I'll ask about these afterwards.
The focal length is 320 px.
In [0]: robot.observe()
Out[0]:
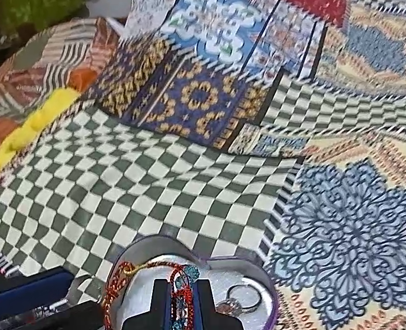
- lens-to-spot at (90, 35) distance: 0.829 m
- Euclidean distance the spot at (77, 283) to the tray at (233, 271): 0.121 m
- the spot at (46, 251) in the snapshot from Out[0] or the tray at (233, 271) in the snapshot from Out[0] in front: The tray at (233, 271) in the snapshot from Out[0]
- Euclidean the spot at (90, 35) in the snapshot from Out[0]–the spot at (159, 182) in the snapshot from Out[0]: 0.737 m
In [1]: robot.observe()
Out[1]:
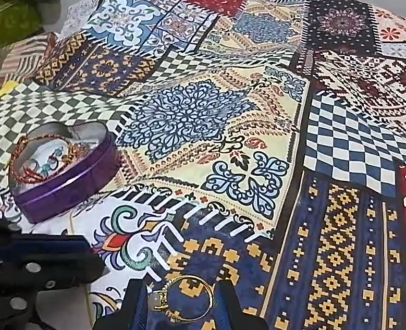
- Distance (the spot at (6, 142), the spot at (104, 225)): 0.225 m
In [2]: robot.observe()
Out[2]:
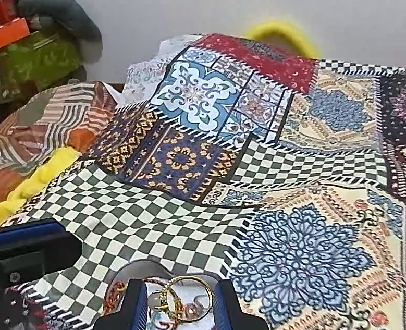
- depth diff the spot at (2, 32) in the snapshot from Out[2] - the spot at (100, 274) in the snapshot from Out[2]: 0.854 m
